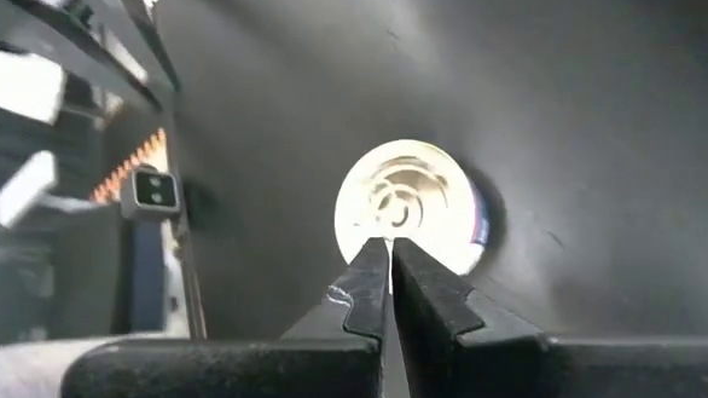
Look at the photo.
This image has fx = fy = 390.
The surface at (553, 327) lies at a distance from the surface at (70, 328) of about 130.2 centimetres.
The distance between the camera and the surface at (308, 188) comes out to 32.1 centimetres.
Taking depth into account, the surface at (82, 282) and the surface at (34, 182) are 30.3 centimetres apart.
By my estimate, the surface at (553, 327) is 20.9 centimetres from the camera.
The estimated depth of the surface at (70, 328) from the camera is 110.4 centimetres.
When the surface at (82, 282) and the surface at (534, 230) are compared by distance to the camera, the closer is the surface at (534, 230).
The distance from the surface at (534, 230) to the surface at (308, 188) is 17.3 centimetres.
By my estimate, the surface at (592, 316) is 20.0 centimetres from the camera.
